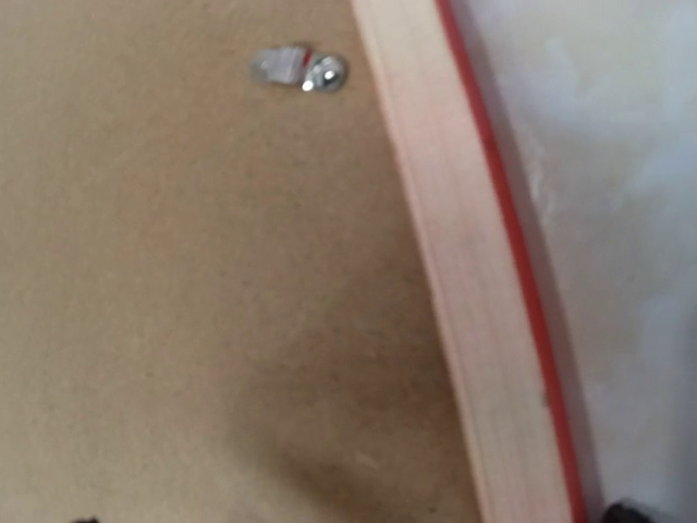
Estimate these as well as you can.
- In this image, which is closer: the point at [561, 120] or the point at [26, 266]?
- the point at [561, 120]
- In this image, which is closer: the point at [104, 242] or the clip at [305, 71]?
- the clip at [305, 71]
- In this image, which is closer: the point at [171, 224] or the point at [327, 184]?
- the point at [327, 184]
- Distance of the point at [180, 215] from the lens? Roughly is fine.
- approx. 15cm
- Quick one: depth of the point at [205, 449]? Roughly is fine.
- approx. 14cm
